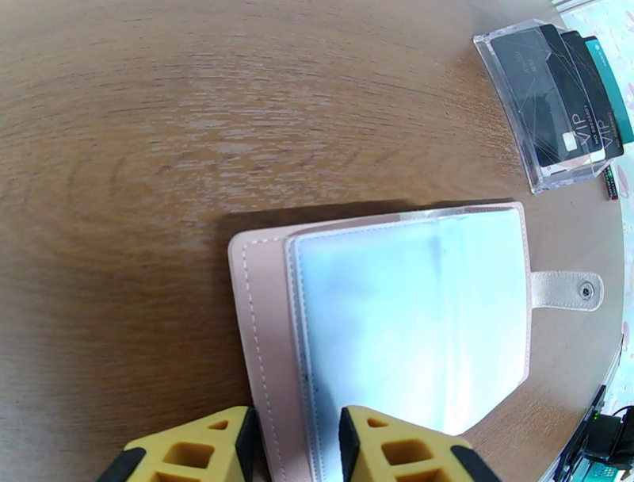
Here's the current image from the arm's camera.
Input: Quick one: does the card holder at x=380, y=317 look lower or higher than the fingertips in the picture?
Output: Higher.
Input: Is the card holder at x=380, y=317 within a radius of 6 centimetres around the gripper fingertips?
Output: Yep.
